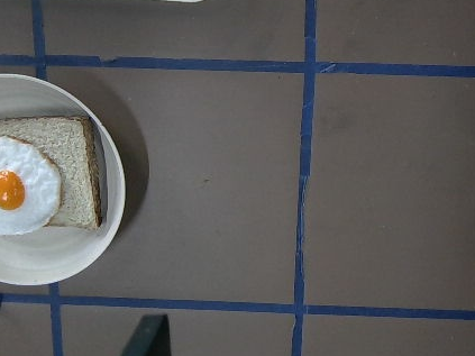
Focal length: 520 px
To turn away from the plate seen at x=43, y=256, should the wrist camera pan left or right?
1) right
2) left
1
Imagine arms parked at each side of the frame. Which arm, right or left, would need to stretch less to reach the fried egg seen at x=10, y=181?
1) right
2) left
2
